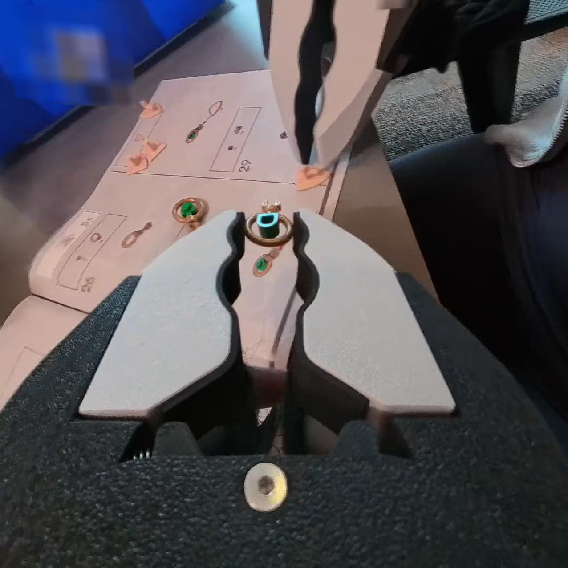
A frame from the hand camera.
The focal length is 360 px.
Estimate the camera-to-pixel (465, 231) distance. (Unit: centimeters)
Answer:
28.4 cm
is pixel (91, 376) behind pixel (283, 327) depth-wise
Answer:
no
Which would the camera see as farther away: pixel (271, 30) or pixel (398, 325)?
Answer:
pixel (271, 30)
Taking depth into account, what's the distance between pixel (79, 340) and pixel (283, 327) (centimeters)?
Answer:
9.9 cm
